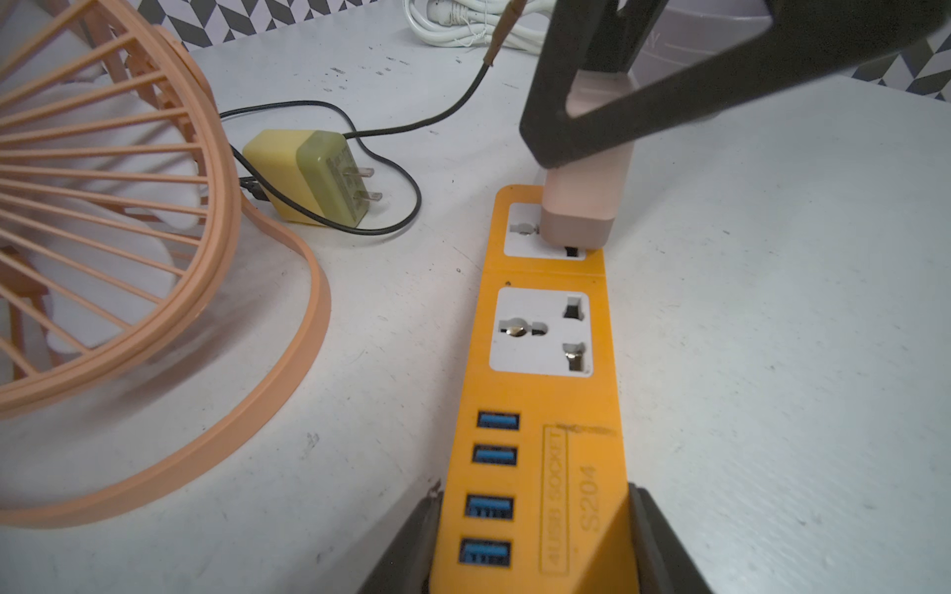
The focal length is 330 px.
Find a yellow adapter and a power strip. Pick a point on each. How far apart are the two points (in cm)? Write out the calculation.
Yellow adapter: at (305, 162), depth ≈ 17.3 cm
Power strip: at (536, 512), depth ≈ 8.8 cm
Offset across the image ≈ 16.1 cm
Depth offset = 17.3 − 8.8 = 8.5 cm
Straight-line distance = √(offset across the image² + depth offset²) = √(16.1² + 8.5²) = 18.2 cm
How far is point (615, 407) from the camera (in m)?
0.103
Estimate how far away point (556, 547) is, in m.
0.083
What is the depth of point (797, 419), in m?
0.132
